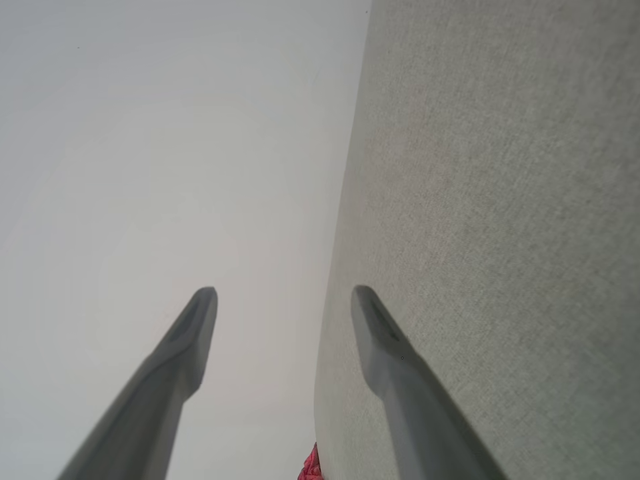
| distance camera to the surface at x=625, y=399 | 116 millimeters. |
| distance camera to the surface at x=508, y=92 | 150 millimeters. |
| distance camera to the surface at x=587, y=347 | 127 millimeters. |
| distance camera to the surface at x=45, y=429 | 768 millimeters. |
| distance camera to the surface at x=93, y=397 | 752 millimeters. |
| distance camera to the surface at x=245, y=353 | 714 millimeters. |
